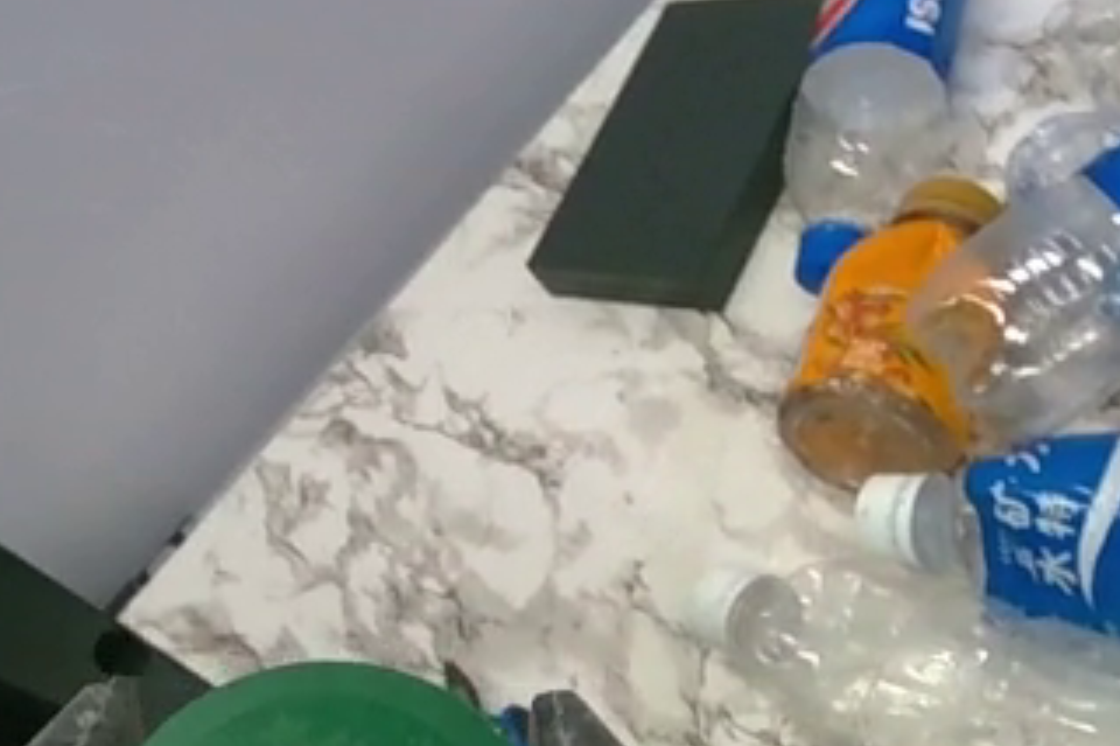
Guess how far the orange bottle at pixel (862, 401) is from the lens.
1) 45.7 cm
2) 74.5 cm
1
